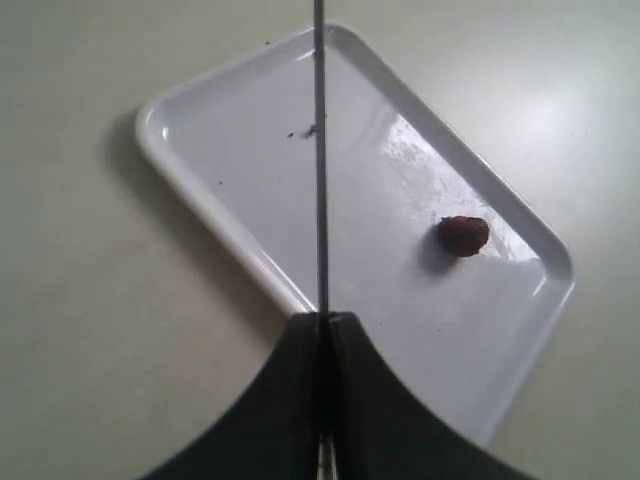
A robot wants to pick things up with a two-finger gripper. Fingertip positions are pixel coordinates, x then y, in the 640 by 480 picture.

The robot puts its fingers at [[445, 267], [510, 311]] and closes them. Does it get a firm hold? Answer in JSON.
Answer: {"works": false, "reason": "misses"}

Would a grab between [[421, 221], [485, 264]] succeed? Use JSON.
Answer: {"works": true}

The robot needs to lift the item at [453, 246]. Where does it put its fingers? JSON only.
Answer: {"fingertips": [[431, 206], [480, 272]]}

